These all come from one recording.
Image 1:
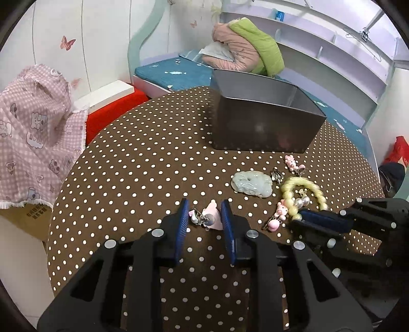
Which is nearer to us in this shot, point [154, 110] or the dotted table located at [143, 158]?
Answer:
The dotted table located at [143, 158].
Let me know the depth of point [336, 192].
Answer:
Roughly 16.0 cm from the viewpoint.
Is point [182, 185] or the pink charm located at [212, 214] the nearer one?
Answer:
It looks like the pink charm located at [212, 214] is nearer.
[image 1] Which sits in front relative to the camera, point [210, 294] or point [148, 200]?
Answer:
Point [210, 294].
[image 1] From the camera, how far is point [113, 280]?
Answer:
Approximately 4.4 cm.
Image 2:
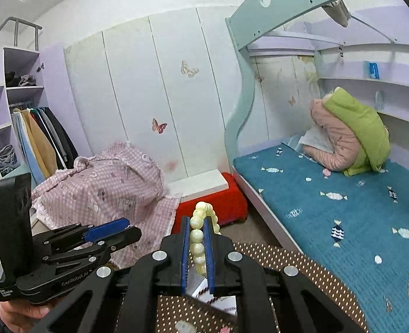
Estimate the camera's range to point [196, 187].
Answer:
Roughly 138.6 cm from the viewpoint.
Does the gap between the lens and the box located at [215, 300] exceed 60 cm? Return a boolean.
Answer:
false
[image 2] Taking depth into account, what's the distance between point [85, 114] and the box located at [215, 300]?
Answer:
Around 154.9 cm.
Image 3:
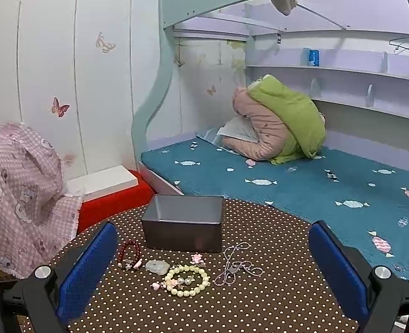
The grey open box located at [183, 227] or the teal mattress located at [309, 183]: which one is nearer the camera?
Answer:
The grey open box is in front.
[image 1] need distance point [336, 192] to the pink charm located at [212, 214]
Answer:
Approximately 18.4 cm.
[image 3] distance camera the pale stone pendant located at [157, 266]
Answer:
It's about 37.4 cm away.
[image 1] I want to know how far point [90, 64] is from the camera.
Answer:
76.5 cm, roughly.
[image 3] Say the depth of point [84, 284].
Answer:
Somewhere near 7.4 cm.
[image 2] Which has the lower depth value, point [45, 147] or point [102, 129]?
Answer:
Point [45, 147] is the nearer one.
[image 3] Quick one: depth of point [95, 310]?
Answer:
I'd estimate 28.6 cm.
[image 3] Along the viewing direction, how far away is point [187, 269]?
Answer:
It's roughly 37.3 cm from the lens.
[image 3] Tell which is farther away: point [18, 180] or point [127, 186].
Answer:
I'd go with point [127, 186].
